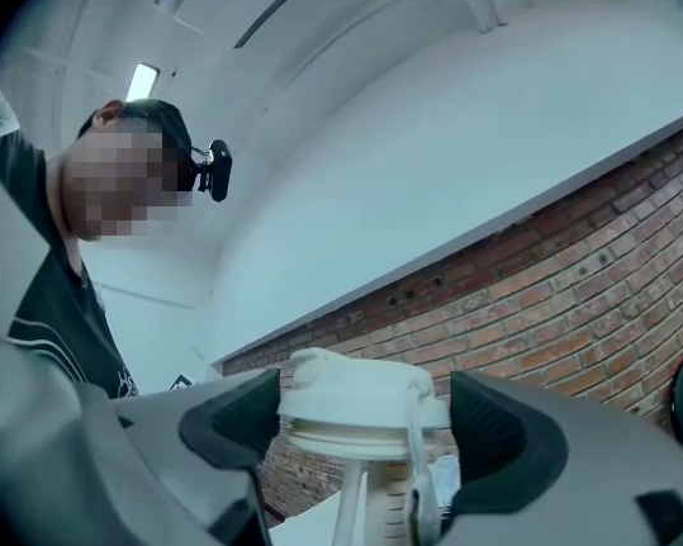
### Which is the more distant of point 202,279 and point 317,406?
Between point 202,279 and point 317,406, the object deeper in the scene is point 202,279.

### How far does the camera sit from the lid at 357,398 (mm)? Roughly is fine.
From the lens, the lid at 357,398 is about 64 millimetres away.

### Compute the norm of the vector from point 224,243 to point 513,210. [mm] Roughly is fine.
The vector from point 224,243 to point 513,210 has a length of 3083 millimetres.

